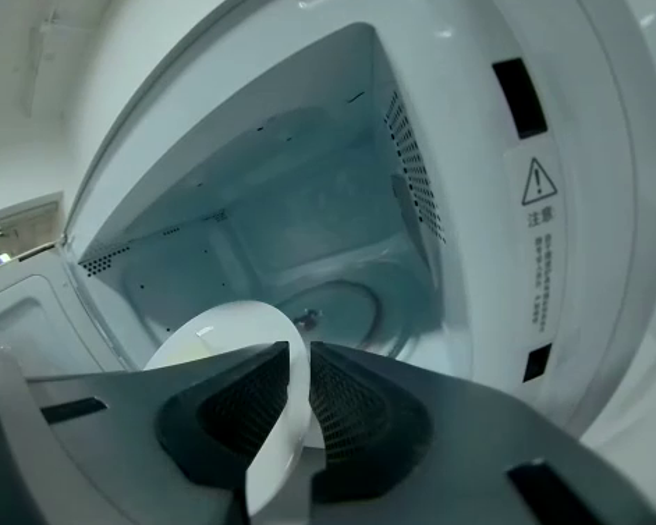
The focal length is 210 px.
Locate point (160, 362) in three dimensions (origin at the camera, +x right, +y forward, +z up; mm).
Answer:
(-134, 136, -88)

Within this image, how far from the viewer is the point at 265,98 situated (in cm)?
6.0

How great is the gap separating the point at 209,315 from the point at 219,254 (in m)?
0.223

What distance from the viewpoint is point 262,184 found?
0.311 metres

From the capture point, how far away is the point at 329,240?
0.358 meters

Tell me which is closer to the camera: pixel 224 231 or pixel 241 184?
pixel 241 184

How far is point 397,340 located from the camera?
6.84 inches

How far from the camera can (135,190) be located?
0.076m

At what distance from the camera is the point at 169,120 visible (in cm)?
5.5

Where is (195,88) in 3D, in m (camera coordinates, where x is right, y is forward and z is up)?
(-0.045, 0.049, 0.060)

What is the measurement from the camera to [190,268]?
0.284 meters

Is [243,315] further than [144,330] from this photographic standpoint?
No

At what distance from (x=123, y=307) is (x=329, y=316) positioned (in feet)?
0.754

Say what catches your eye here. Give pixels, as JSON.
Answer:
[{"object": "glass turntable", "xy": [334, 307]}]

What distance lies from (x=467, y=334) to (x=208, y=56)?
0.140 m

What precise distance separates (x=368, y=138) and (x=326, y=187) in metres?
0.097

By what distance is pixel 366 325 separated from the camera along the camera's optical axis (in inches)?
8.14

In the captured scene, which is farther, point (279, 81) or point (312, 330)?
point (312, 330)
